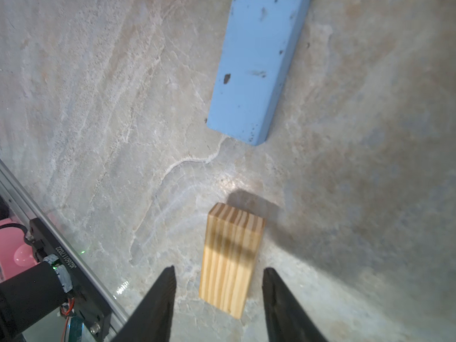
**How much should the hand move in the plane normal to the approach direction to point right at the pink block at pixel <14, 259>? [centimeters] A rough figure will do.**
32 cm to the left, 16 cm down

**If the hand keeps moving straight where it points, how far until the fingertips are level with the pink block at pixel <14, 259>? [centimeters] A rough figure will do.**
~14 cm

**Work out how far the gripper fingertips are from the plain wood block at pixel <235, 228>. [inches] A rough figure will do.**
~1 in

